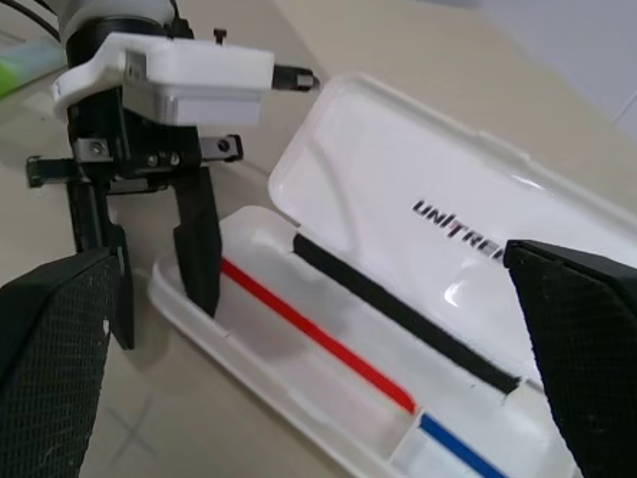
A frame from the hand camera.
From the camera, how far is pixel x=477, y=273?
That's 29.8 centimeters.
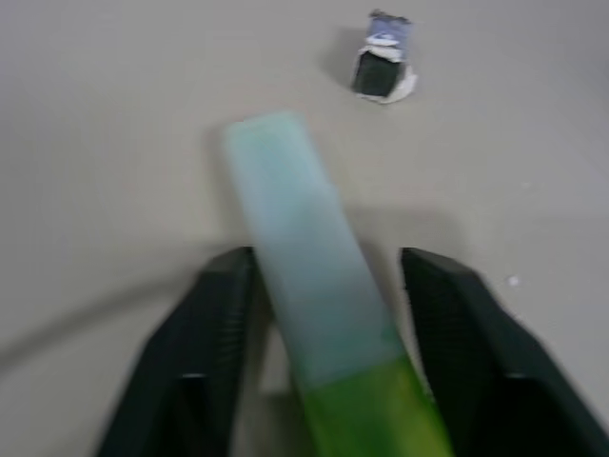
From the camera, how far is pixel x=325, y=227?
That's 10.3 centimeters.
